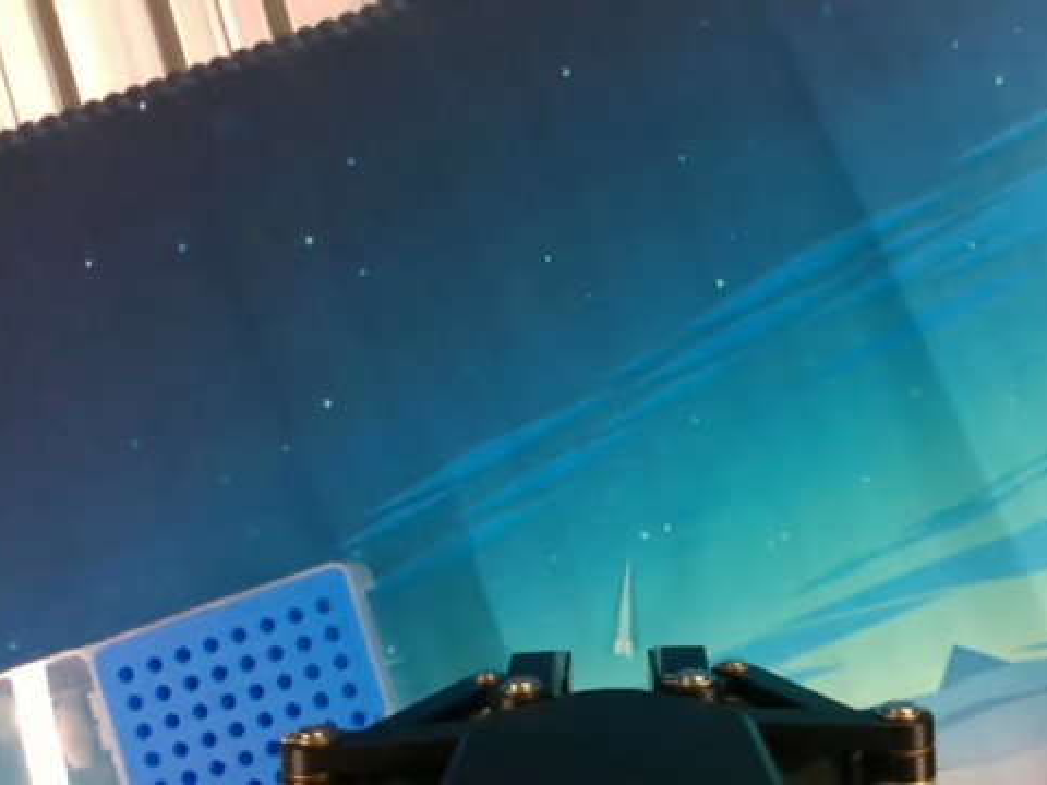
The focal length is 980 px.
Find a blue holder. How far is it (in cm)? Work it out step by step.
Position in the image: (247, 672)
Endpoints: (117, 737), (371, 650)
Size in pixels = √((371 − 117)² + (737 − 650)²) = 268 px
True size ≈ 8.1 cm
Distance from the camera = focal length × true size / size in pixels = 980 × 8.1 / 268 = 29.6 cm
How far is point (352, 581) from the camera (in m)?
0.311
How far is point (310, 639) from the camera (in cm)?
30.6
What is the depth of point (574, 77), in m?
0.364
